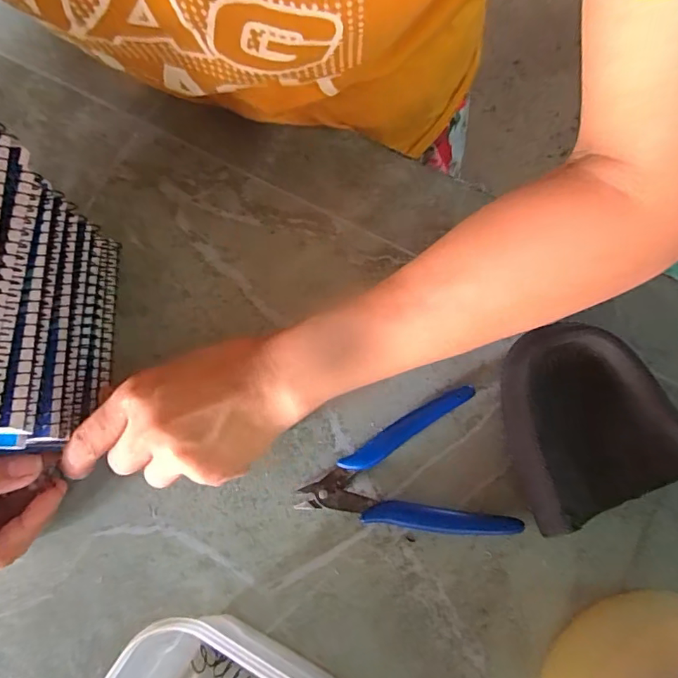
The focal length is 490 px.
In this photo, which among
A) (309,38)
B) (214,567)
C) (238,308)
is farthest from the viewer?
(238,308)

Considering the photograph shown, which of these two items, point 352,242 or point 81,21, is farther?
point 352,242

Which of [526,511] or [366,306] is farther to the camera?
[526,511]

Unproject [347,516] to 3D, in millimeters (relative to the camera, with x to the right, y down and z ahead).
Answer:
(5, 107, 284)

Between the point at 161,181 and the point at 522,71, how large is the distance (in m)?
1.561

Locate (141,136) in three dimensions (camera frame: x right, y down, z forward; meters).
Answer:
(-0.139, -0.142, 0.363)

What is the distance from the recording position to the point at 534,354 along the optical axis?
0.273m

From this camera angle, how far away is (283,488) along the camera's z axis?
291 mm

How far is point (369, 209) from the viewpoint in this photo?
34.2 cm

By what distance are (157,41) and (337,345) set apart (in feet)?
0.546

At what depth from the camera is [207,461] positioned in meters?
0.251

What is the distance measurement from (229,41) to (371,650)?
0.318m

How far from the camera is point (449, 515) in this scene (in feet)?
0.904

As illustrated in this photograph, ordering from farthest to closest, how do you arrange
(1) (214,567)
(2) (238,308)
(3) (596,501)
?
(2) (238,308) → (1) (214,567) → (3) (596,501)

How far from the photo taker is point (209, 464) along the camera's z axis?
25.2cm

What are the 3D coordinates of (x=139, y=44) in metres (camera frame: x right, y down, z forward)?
(-0.095, -0.140, 0.249)

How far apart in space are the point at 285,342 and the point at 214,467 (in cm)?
7.5

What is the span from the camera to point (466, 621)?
26.7 centimetres

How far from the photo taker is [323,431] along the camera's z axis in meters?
0.300

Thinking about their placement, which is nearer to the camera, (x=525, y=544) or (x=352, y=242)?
(x=525, y=544)

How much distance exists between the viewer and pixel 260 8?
20.6 cm

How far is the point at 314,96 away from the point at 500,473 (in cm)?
25.0

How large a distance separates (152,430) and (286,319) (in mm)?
113
